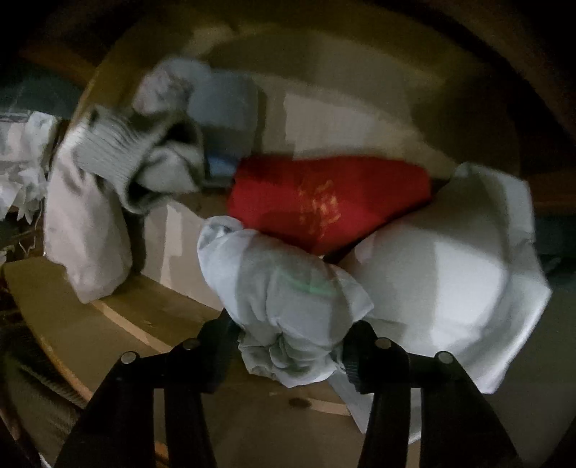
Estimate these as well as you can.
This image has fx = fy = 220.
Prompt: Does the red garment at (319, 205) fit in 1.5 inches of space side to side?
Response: no

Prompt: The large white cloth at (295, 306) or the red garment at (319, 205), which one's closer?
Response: large white cloth

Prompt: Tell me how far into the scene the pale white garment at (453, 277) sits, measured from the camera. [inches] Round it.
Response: 3

